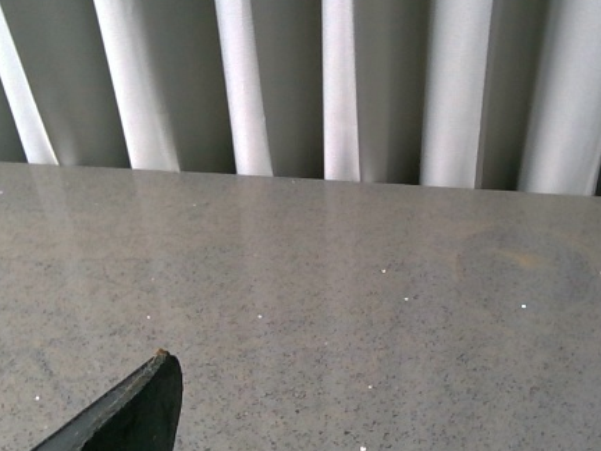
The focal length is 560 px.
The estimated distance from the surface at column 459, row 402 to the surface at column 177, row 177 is 51.9 cm.
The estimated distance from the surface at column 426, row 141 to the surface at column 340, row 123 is 11.5 cm.
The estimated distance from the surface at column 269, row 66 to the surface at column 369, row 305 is 33.1 cm.
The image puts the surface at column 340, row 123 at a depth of 70.0 cm.
